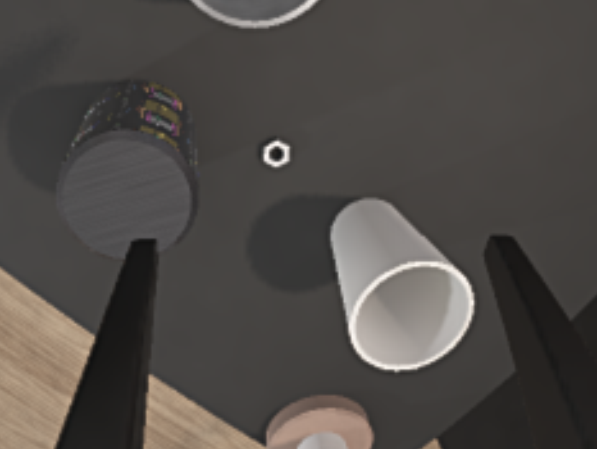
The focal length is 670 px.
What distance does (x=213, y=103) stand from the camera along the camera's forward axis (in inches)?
16.74

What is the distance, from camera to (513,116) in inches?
18.29

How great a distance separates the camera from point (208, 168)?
44.4cm

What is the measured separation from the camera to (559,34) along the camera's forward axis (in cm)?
44.3

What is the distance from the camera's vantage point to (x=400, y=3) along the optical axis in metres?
0.416

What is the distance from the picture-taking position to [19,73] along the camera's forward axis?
1.293 ft

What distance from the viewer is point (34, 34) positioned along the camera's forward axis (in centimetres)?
38.5
